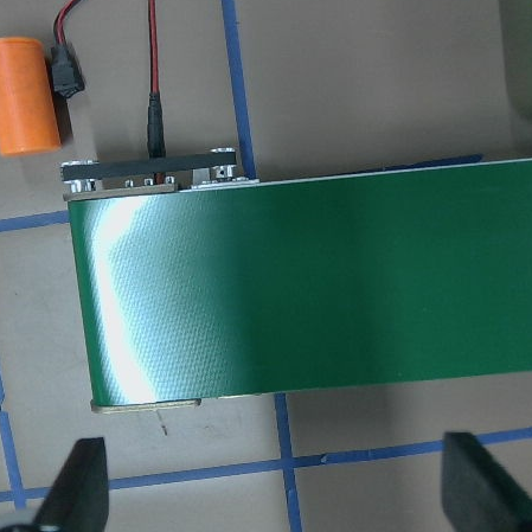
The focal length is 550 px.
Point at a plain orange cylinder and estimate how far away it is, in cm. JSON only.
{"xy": [14, 70], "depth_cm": 39.5}
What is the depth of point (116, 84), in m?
0.436
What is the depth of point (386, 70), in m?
0.430
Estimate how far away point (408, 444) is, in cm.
47.5
